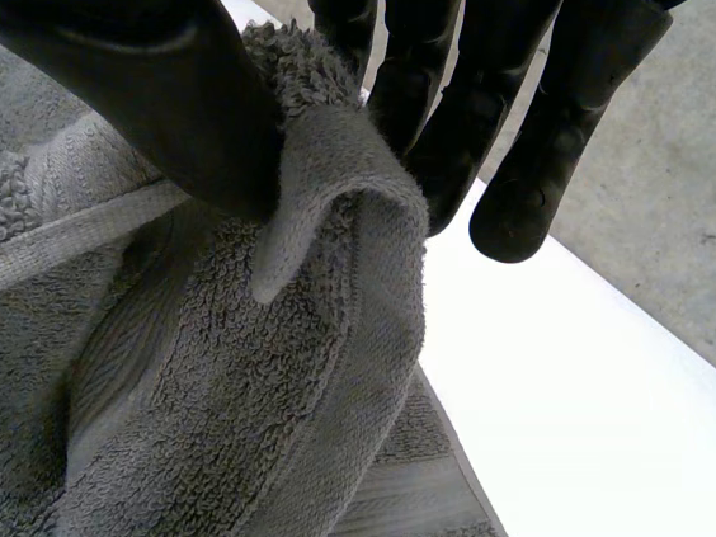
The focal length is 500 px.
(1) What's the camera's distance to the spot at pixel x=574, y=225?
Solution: 61.1 centimeters.
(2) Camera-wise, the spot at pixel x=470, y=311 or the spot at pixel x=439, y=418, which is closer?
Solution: The spot at pixel x=439, y=418.
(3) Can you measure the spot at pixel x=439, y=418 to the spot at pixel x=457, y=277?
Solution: 23.1 centimeters.
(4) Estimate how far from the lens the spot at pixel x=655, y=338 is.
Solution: 55.1 centimeters.
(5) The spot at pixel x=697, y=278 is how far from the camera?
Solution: 55.3 centimeters.
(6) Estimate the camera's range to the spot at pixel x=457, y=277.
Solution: 47.8 centimeters.
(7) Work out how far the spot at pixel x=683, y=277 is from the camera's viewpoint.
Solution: 56.1 centimeters.
